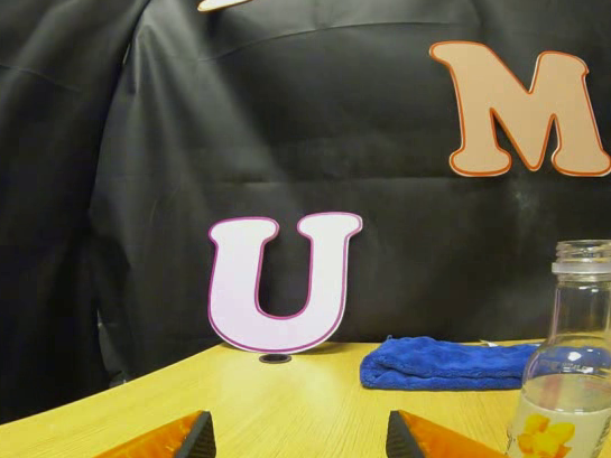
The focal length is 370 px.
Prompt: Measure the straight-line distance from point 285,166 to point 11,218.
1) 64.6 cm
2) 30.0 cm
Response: 1

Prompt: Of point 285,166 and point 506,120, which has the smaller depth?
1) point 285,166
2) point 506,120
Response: 2

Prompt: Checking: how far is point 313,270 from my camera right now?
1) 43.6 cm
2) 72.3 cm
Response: 2

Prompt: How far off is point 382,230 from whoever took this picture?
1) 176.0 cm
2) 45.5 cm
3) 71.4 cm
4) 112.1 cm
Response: 3

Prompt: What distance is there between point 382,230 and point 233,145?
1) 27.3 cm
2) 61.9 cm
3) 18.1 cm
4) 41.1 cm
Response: 4

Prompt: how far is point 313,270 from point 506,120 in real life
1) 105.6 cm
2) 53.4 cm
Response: 2

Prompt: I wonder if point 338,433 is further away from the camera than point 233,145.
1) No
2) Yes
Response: 1

